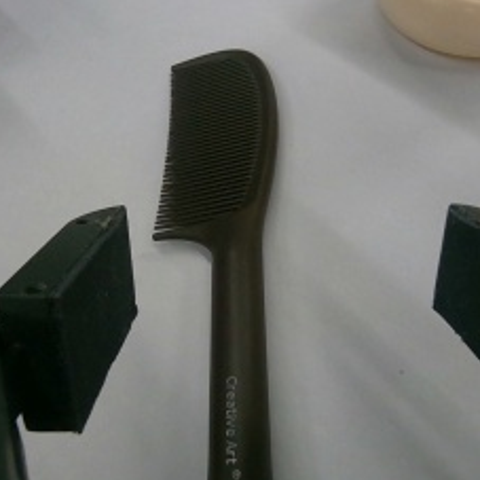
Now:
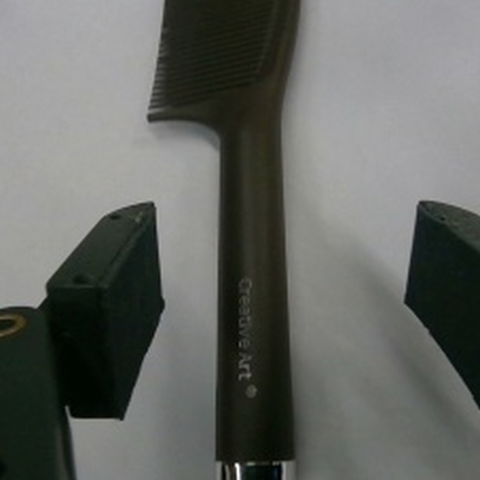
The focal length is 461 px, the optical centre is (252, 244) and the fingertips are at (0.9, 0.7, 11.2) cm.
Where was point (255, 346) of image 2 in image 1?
[240, 435]
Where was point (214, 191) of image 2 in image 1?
[208, 297]
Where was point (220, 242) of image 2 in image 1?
[212, 343]
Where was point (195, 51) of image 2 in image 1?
[193, 182]
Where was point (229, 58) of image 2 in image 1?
[220, 188]
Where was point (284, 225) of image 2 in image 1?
[265, 328]
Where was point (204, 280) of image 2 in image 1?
[199, 374]
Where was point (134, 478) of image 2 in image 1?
out of view
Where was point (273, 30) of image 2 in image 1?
[256, 165]
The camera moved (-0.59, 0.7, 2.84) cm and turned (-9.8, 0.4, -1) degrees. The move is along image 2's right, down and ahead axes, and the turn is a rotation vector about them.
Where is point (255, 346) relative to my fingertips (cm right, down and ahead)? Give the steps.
Same point in image 1: (240, 435)
Lens distortion: small
With the camera's turn undone = (240, 435) rotated by (9.8, -0.4, 1) degrees = (235, 348)
Parallax in x = 235 − 255 = -20 px
Pixels from centre = 235 − 252 = -17 px
Depth = (focal length × move right − pixels from centre × move ahead) ÷ parallax = (461 × (-0.59) − (-17) × 2.84) ÷ (-20) = (-271.99 − (-48.28)) ÷ (-20) = -223.71 ÷ (-20) = 11.2 cm
Right of the camera = (x − centre x) × depth ÷ focal length = (255 − 252) × 11.2 ÷ 461 = 0.1 cm
Down from the camera = (y − centre y) × depth ÷ focal length = (346 − 244) × 11.2 ÷ 461 = 2.5 cm
Offset = (right, down, depth) − fingertips = (0.1, 2.5, 11.2) − (0.9, 0.7, 11.2) = (-0.8, 1.8, 0.0) cm
If I closed now, would that point be between the fingertips? maybe
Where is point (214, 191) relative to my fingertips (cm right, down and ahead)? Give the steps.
Same point in image 1: (208, 297)
Lens distortion: small
With the camera's turn undone = (208, 297) rotated by (9.8, -0.4, 1) degrees = (205, 217)
Parallax in y = 217 − 191 = 26 px
Pixels from centre = 217 − 244 = -27 px
Depth = (focal length × move down − pixels from centre × move ahead) ÷ parallax = (461 × 0.7 − (-27) × 2.84) ÷ 26 = (322.7 − (-76.68)) ÷ 26 = 399.38 ÷ 26 = 15.4 cm
Right of the camera = (x − centre x) × depth ÷ focal length = (214 − 252) × 15.4 ÷ 461 = -1.3 cm
Down from the camera = (y − centre y) × depth ÷ focal length = (191 − 244) × 15.4 ÷ 461 = -1.8 cm
Offset = (right, down, depth) − fingertips = (-1.3, -1.8, 15.4) − (0.9, 0.7, 11.2) = (-2.2, -2.5, 4.2) cm
If I closed now, would that point be between the fingertips? no
